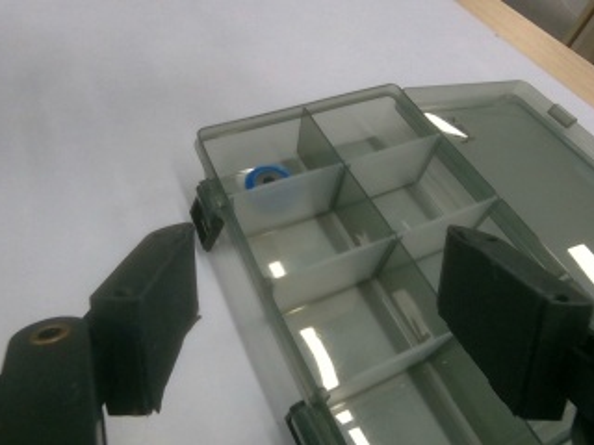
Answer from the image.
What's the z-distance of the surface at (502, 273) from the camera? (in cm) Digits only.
7.9

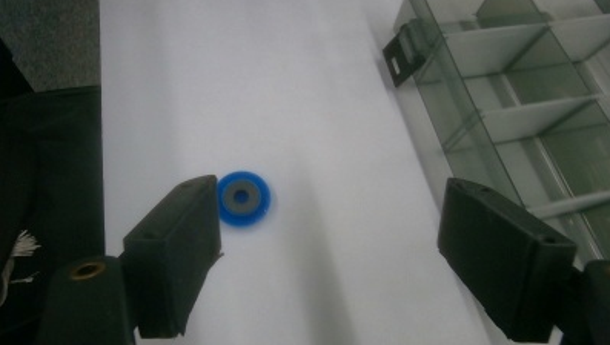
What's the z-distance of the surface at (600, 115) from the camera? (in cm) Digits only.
16.9

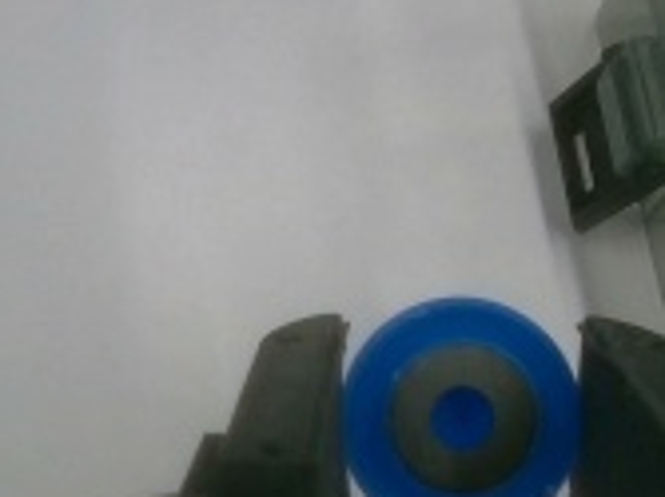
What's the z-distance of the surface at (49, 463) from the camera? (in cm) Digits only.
15.6

